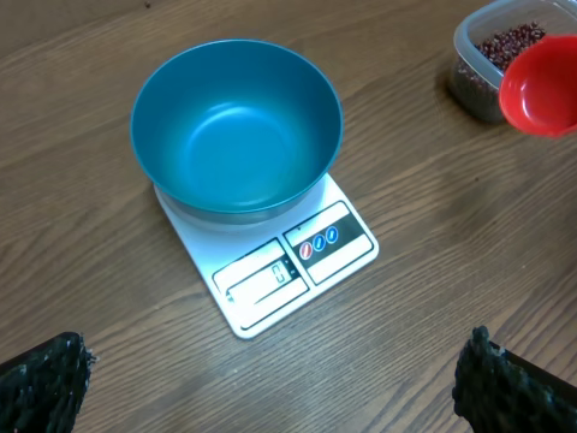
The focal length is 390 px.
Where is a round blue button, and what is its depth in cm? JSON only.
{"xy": [319, 241], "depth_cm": 35.7}
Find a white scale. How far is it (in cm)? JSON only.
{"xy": [273, 262], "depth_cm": 34.6}
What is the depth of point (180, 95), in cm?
35.0
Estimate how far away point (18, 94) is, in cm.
44.1
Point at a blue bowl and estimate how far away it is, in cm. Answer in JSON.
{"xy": [238, 120], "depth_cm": 37.9}
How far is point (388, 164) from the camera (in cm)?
41.8
